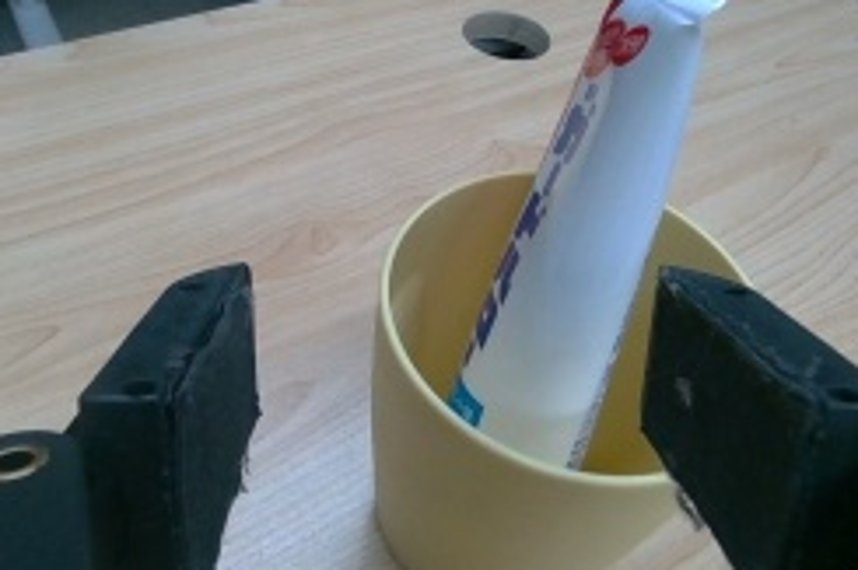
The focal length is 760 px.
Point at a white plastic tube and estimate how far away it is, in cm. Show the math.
Pixel: (555, 309)
Edges: (533, 193), (652, 234)
Size in pixels = sqrt((652 - 533)^2 + (234 - 193)^2) = 126 px
True size ≈ 2.7 cm
Distance = focal length * true size / size in pixels = 760 * 2.7 / 126 = 16.3 cm
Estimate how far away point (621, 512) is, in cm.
14.6
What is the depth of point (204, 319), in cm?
8.5
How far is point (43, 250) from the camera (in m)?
0.290
